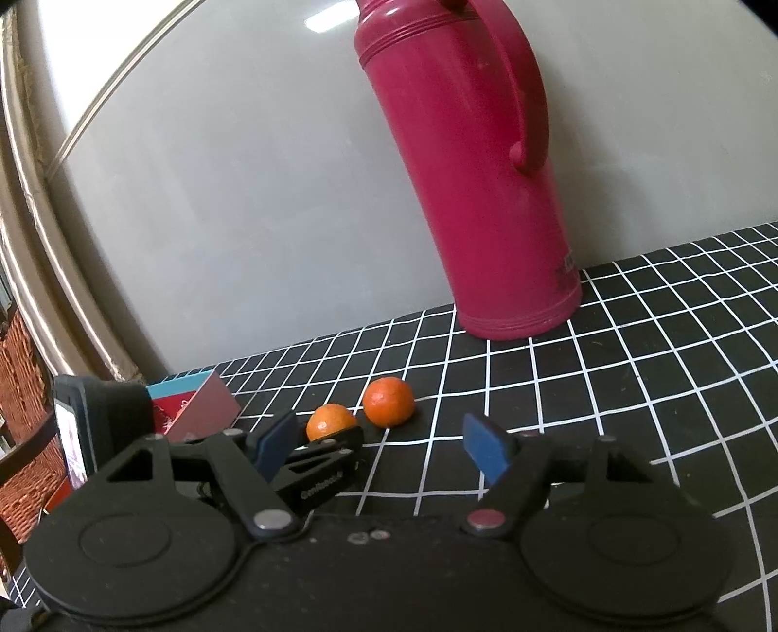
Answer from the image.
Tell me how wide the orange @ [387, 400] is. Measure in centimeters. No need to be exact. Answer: 4 cm
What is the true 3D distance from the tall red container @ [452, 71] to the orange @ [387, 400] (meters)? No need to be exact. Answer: 0.25 m
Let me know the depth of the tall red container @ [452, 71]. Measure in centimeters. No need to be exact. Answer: 21 cm
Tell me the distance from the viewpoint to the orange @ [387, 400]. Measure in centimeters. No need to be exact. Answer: 26 cm
